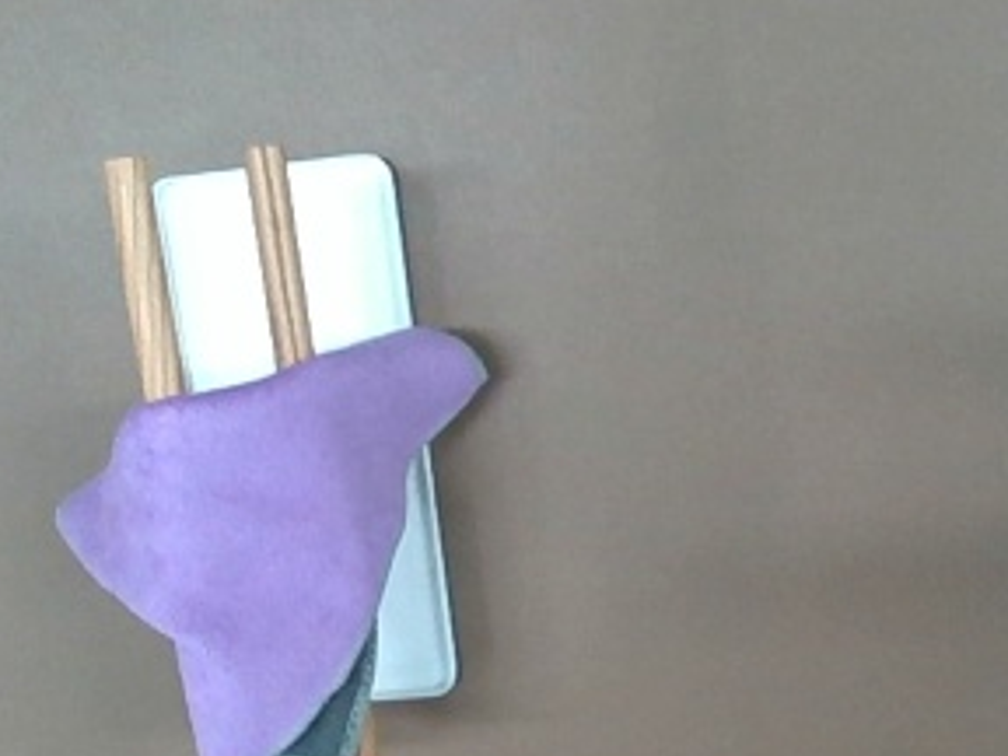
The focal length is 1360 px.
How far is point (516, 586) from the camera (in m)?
0.615
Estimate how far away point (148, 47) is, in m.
0.573
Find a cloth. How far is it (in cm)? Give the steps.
Position in the image: (243, 505)
Edge pixels: (127, 421), (375, 603)
Size in the image = sqrt((375 - 127)^2 + (603 - 421)^2) = 308 px
Actual size ≈ 11.1 cm
Distance = focal length * actual size / size in the image = 1360 * 11.1 / 308 = 49.0 cm
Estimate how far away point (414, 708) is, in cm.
63.1
